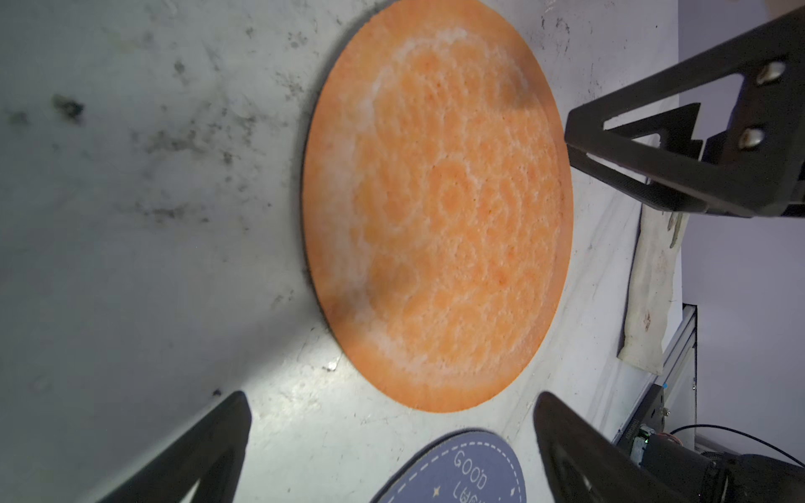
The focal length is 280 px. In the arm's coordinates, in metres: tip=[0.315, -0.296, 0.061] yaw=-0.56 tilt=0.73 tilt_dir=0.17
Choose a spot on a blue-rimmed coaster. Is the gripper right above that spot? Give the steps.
Blue-rimmed coaster: at (468, 468)
Where the gripper would land: (348, 365)
Offset right in the picture ≈ 0.082 m
Offset up in the picture ≈ -0.082 m
Picture right, in the arm's axes = (cos(yaw), sin(yaw)) = (cos(-0.56), sin(-0.56)) = (0.847, -0.531)
Picture up, in the arm's axes = (-sin(yaw), cos(yaw)) = (0.531, 0.847)
Move = offset right * picture right + offset up * picture up = 0.082 * (0.847, -0.531) + (-0.082) * (0.531, 0.847) = (0.026, -0.113) m
New position = tip + move = (0.315, -0.296) + (0.026, -0.113) = (0.341, -0.409) m
Length of the move = sqrt(0.026^2 + (-0.113)^2) = 0.116 m
Lined up (within 0.02 m)? 0.116 >= 0.02, so no
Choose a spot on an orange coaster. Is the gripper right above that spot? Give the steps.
Orange coaster: at (437, 193)
Where the gripper would land: (348, 365)
Offset right in the picture ≈ 0.044 m
Offset up in the picture ≈ 0.076 m
Picture right, in the arm's axes = (cos(yaw), sin(yaw)) = (cos(-0.56), sin(-0.56)) = (0.847, -0.531)
Picture up, in the arm's axes = (-sin(yaw), cos(yaw)) = (0.531, 0.847)
Move = offset right * picture right + offset up * picture up = 0.044 * (0.847, -0.531) + 0.076 * (0.531, 0.847) = (0.078, 0.041) m
New position = tip + move = (0.315, -0.296) + (0.078, 0.041) = (0.393, -0.255) m
Length of the move = sqrt(0.078^2 + 0.041^2) = 0.088 m
Lined up (within 0.02 m)? 0.088 >= 0.02, so no
